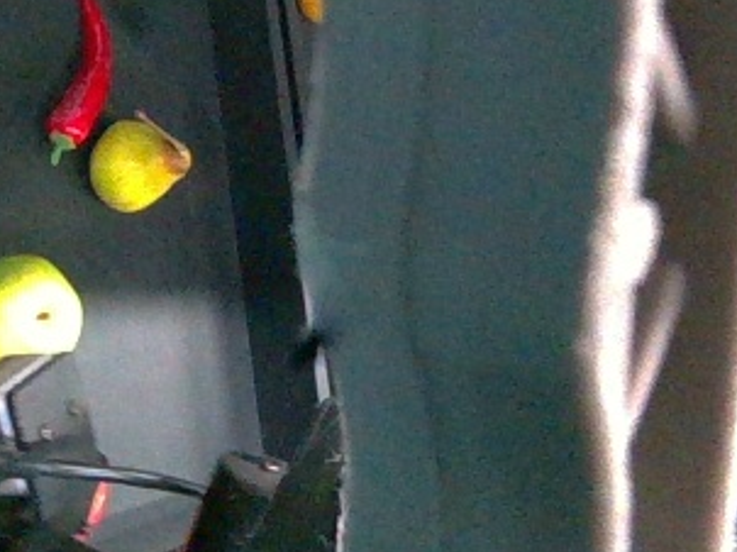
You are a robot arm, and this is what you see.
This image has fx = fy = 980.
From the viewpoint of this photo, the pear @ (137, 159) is 29 inches away.
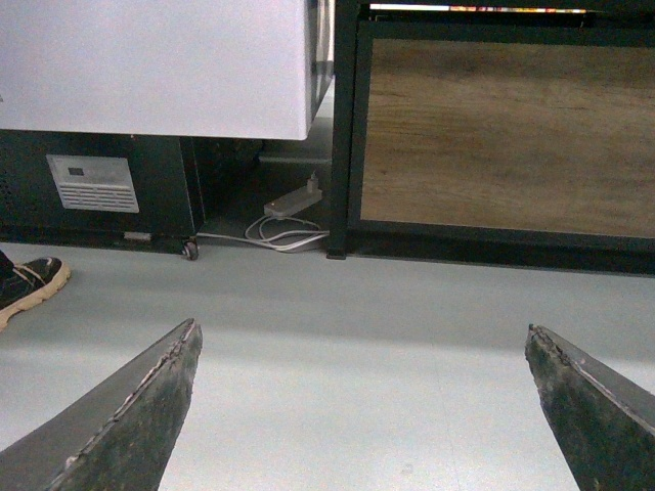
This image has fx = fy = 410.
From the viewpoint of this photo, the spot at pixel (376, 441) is 27 inches away.
